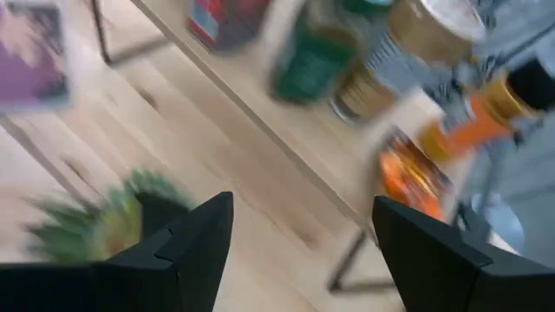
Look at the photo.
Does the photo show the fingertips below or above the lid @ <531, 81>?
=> Below
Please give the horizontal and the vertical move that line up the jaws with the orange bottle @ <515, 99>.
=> Right: 16.9 centimetres / up: 2.3 centimetres
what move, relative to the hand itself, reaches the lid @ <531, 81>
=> Right: 17.4 centimetres / up: 3.6 centimetres / forward: 11.5 centimetres
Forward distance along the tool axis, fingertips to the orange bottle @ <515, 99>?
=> About 11.8 centimetres
